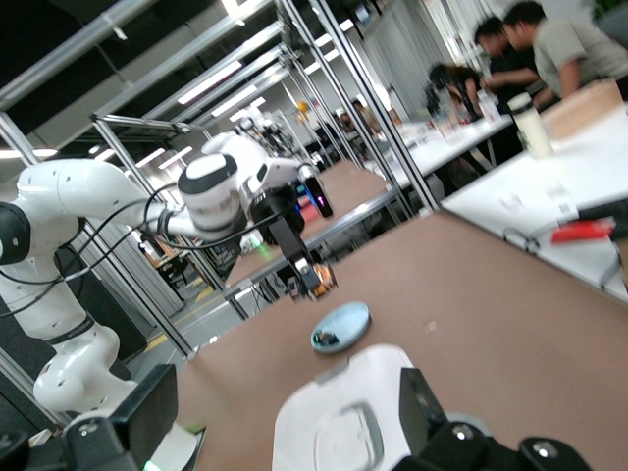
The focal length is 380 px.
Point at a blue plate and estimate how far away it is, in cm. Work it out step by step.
Location: (343, 326)
Opposite edges: (319, 350), (365, 304)
Span in the image = √((365 - 319)² + (350 - 304)²) = 65 px
Real span ≈ 18.1 cm
Depth = focal length · real span / span in the image = 380 · 18.1 / 65 = 105.8 cm
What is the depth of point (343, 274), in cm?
140.0
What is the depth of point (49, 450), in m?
0.104
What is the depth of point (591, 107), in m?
1.321
